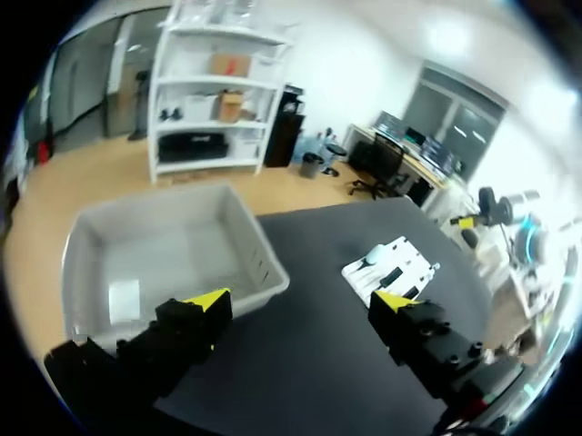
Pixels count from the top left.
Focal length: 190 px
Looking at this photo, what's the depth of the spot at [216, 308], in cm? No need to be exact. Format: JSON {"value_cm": 8}
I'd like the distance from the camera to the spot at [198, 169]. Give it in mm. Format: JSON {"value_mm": 1745}
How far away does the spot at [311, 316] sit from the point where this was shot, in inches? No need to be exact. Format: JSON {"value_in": 11}
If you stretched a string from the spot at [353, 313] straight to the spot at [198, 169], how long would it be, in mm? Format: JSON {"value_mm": 1975}
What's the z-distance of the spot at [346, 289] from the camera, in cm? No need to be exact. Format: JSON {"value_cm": 34}
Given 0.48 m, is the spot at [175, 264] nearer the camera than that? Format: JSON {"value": true}
